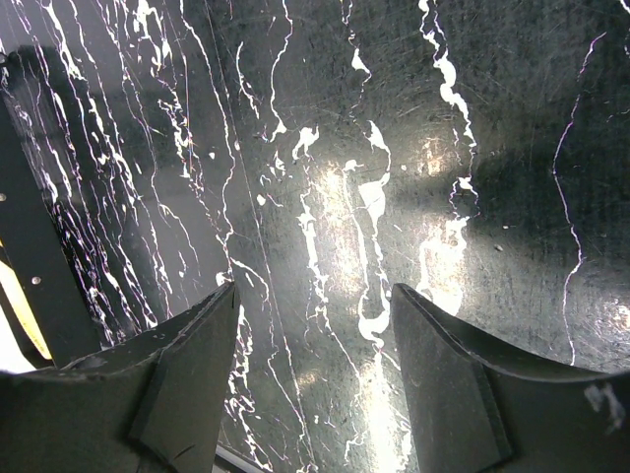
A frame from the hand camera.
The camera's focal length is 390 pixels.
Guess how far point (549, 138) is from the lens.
It's roughly 13.7 centimeters from the lens.
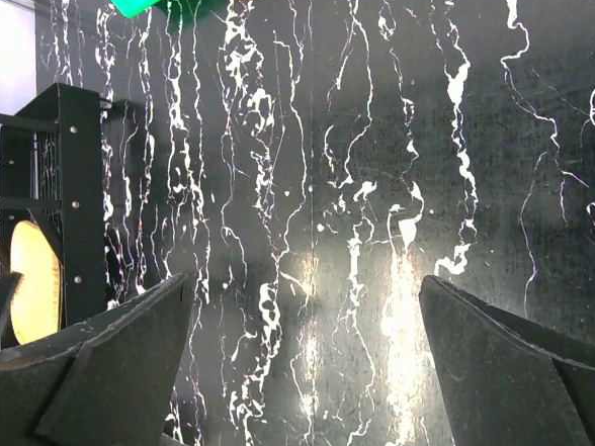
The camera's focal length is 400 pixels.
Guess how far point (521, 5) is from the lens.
It's roughly 25.4 centimeters from the lens.
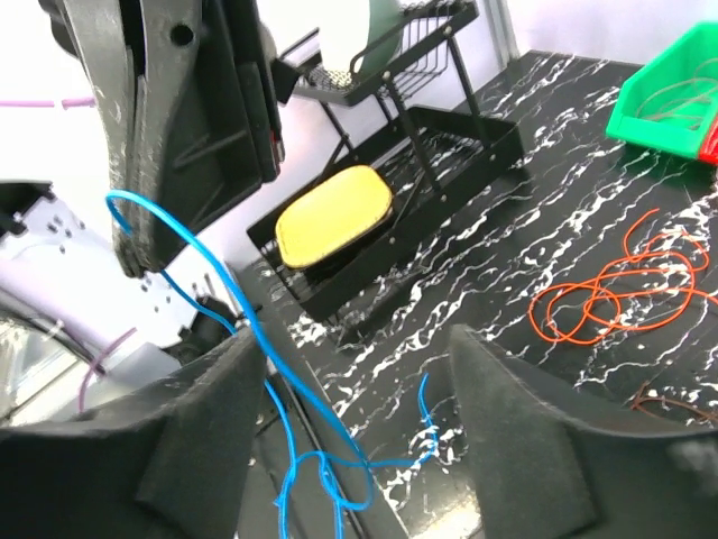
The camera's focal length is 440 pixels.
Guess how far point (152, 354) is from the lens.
It's roughly 78.7 centimeters from the lens.
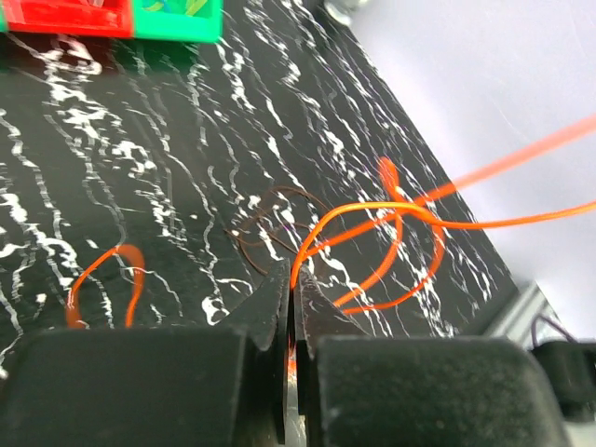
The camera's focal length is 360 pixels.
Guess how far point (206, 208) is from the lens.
It's roughly 40.4 centimeters from the lens.
